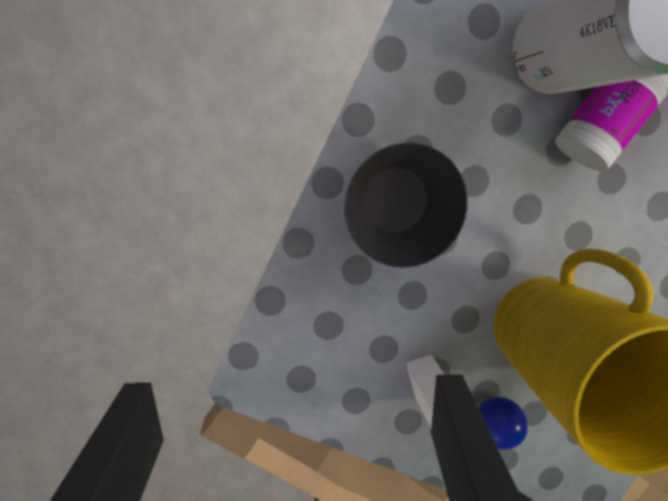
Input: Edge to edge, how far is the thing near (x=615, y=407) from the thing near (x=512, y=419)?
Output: 0.026 meters.
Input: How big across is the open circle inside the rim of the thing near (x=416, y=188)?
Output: 0.086 meters.
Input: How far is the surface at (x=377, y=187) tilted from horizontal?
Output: 0°.
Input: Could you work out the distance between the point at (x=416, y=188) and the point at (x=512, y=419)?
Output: 0.202 meters.
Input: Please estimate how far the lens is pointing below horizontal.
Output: 76°.
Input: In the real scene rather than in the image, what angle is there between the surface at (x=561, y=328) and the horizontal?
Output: 86°.
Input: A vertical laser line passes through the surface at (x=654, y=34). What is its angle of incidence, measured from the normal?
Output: 0°.
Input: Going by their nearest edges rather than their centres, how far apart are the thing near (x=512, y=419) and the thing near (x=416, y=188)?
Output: 0.147 meters.
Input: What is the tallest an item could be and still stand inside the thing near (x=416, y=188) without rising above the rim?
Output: 0.036 meters.
